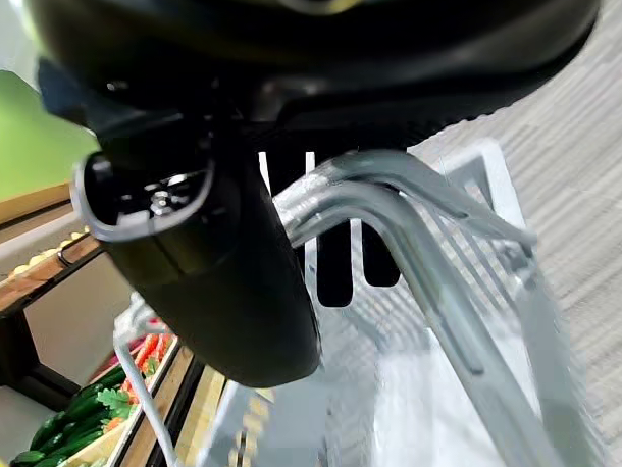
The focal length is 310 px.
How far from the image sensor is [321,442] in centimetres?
33.1

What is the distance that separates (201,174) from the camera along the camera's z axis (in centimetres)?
5.5

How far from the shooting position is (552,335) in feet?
0.550

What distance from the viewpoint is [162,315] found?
6.5 cm

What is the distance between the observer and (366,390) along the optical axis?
396 millimetres

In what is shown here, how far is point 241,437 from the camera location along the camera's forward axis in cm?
27.7

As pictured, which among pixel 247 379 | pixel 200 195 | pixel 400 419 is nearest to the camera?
pixel 200 195

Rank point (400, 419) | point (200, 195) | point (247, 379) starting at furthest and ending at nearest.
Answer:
point (400, 419), point (247, 379), point (200, 195)

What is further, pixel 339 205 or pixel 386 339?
pixel 386 339

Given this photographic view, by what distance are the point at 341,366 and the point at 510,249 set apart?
0.290 metres

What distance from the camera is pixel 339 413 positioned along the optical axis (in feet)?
1.206

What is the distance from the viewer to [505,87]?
6.4cm

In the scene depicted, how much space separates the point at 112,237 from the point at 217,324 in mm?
27

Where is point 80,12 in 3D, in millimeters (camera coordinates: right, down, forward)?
(-32, -31, 43)

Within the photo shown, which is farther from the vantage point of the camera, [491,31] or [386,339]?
[386,339]

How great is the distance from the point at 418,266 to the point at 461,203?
0.102 feet

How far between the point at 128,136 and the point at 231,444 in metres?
0.304

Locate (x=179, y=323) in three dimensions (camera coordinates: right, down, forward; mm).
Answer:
(-28, 20, 66)

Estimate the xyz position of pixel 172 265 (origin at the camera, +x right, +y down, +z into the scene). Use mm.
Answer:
(-25, 6, 55)

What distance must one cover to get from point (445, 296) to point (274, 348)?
0.176 feet

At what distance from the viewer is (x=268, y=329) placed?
72mm

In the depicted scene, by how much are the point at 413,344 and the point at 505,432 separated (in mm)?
327

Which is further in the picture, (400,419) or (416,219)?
(400,419)
